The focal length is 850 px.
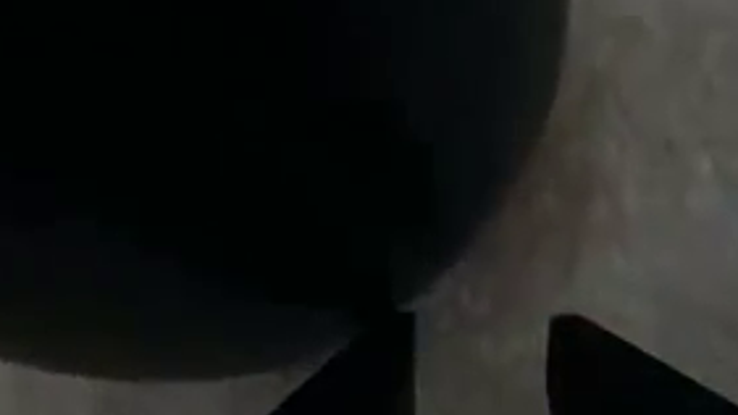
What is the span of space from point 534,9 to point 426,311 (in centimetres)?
5.7

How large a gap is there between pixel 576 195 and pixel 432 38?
0.062m

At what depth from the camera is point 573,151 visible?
13.9cm

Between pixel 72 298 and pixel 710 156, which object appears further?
pixel 710 156

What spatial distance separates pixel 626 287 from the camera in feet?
0.426

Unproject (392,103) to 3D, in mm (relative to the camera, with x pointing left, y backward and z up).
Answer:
(-2, -83, 10)

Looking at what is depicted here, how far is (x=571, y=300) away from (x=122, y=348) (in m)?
0.070

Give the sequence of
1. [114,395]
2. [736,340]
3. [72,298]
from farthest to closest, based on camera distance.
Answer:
[114,395] → [736,340] → [72,298]

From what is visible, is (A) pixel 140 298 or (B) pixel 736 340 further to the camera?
(B) pixel 736 340

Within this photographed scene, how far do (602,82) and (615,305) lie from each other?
3.8 cm

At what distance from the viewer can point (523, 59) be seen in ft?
0.335

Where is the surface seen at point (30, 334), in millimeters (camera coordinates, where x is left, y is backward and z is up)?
(35, -88, -13)

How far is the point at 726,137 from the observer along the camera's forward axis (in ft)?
0.432

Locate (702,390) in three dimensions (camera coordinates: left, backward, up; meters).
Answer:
(-0.032, -0.081, -0.018)

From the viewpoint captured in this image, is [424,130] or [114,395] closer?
[424,130]

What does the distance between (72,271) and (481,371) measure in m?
0.075

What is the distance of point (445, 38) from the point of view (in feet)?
0.278

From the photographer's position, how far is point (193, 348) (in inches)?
3.92

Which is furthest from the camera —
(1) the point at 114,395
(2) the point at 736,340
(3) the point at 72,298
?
(1) the point at 114,395

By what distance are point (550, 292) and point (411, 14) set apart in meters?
0.068

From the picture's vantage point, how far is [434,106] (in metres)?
0.089

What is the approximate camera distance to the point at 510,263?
137 mm

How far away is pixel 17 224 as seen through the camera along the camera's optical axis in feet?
0.226
